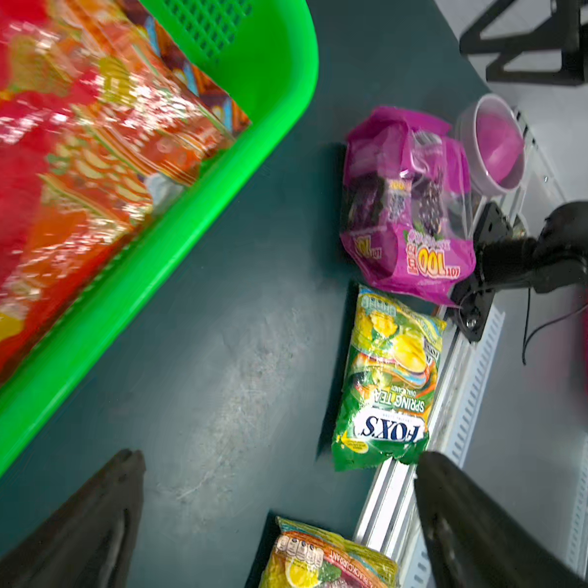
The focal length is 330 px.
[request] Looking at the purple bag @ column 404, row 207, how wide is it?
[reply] Maybe 13.5 cm.
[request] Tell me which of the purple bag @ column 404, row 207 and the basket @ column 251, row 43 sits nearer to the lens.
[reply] The basket is closer.
